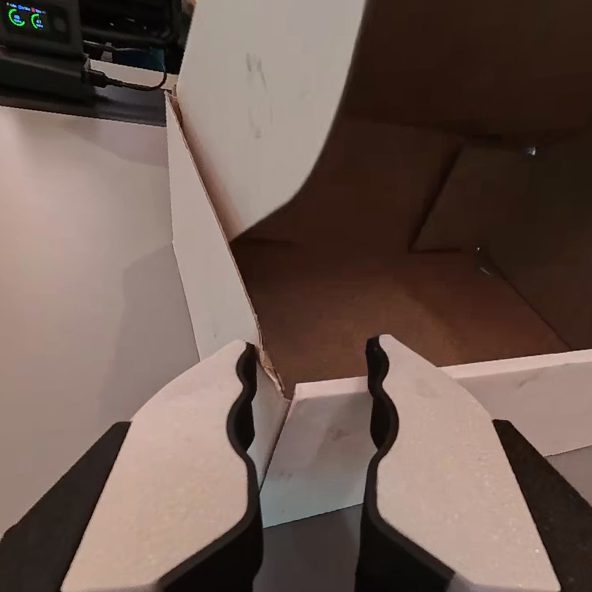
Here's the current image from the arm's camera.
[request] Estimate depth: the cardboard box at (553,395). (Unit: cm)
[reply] 17.3 centimetres
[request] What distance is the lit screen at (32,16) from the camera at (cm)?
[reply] 48.5 centimetres
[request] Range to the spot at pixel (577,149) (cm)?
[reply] 34.8 centimetres
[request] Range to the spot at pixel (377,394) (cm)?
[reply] 9.8 centimetres
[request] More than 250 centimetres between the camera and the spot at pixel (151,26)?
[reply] No
